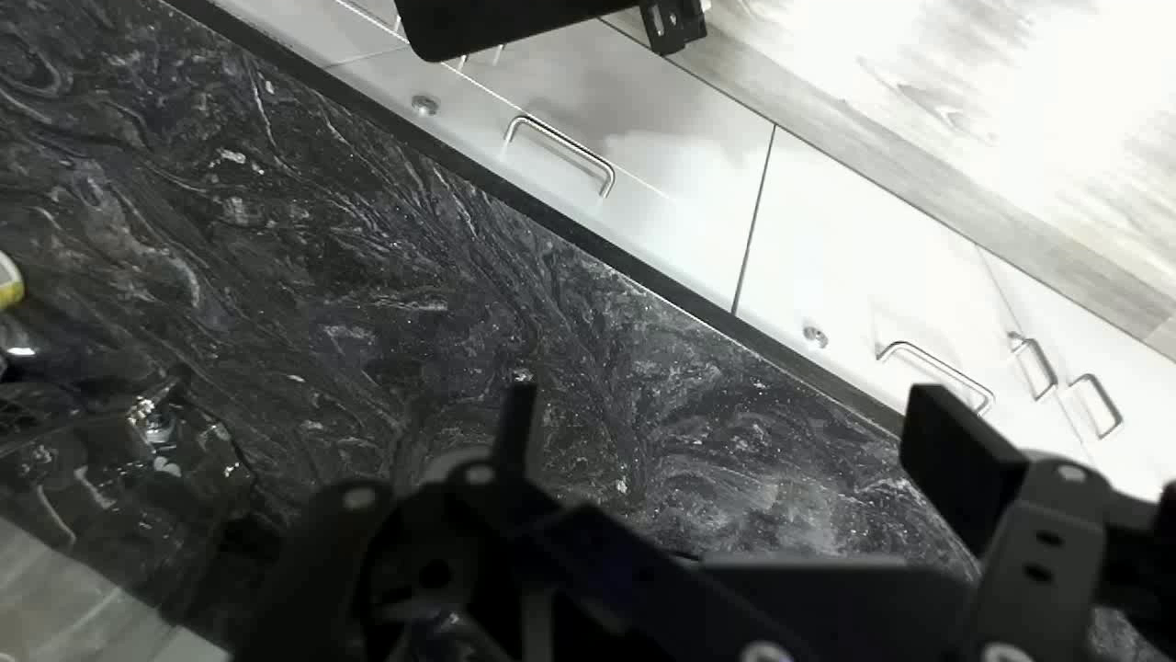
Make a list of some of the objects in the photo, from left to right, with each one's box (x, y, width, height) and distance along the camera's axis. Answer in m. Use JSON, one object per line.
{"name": "yellow and white container", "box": [0, 252, 25, 58], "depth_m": 0.747}
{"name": "white cabinet", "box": [0, 519, 173, 143], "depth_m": 0.742}
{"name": "white cabinet", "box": [330, 50, 441, 260], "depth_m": 0.535}
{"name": "white cabinet", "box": [462, 20, 311, 240], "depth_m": 0.535}
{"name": "white cabinet", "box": [736, 129, 353, 333], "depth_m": 0.515}

